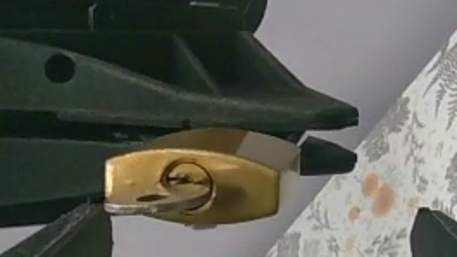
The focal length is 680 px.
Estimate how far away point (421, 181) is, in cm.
71.2
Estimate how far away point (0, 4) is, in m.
0.212
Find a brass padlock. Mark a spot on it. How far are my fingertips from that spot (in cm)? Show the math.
Where the fingertips would meet: at (261, 222), depth ~ 14.9 cm
Brass padlock: at (195, 176), depth ~ 10.9 cm
Ahead = object depth - fingertip depth = 10.9 - 14.9 = -4.0 cm
Right of the fingertips ~ -1.0 cm
Down from the fingertips ~ -1.2 cm
Straight-line distance = sqrt(ahead**2 + right**2 + down**2) = sqrt((-4.0)**2 + (-1.0)**2 + (-1.2)**2) = 4.3 cm
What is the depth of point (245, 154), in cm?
11.3
